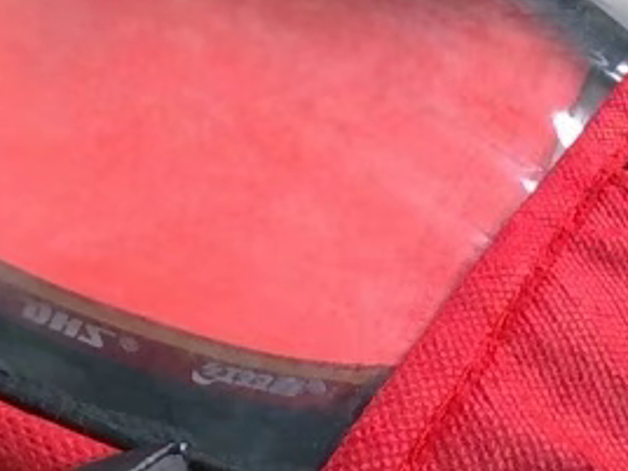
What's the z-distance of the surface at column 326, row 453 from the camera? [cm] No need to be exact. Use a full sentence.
From where the picture was taken, the surface at column 326, row 453 is about 12 cm away.

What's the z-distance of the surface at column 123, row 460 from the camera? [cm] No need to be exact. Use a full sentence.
From where the picture was taken, the surface at column 123, row 460 is about 9 cm away.

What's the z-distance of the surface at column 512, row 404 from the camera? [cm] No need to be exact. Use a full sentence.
From where the picture was taken, the surface at column 512, row 404 is about 12 cm away.

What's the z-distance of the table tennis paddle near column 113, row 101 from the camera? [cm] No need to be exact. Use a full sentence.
From where the picture was taken, the table tennis paddle near column 113, row 101 is about 16 cm away.

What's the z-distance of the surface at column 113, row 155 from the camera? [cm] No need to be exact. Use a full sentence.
From where the picture was taken, the surface at column 113, row 155 is about 15 cm away.

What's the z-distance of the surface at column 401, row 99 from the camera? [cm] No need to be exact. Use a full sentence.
From where the picture was taken, the surface at column 401, row 99 is about 19 cm away.

